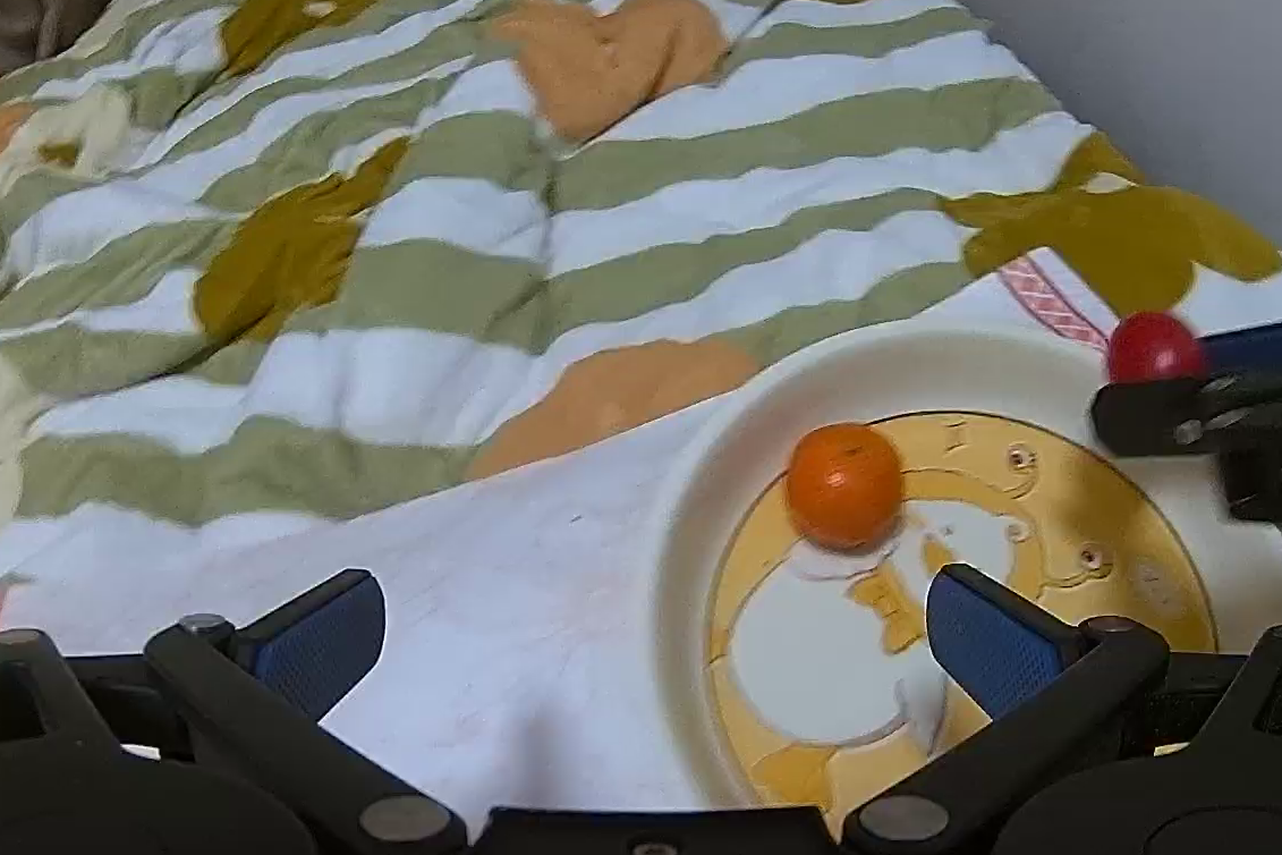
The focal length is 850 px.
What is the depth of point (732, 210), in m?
0.642
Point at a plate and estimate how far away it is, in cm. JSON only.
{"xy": [714, 499], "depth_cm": 24.1}
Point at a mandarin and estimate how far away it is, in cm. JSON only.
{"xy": [847, 484], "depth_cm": 23.4}
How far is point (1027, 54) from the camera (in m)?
0.938
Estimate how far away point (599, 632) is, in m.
0.242
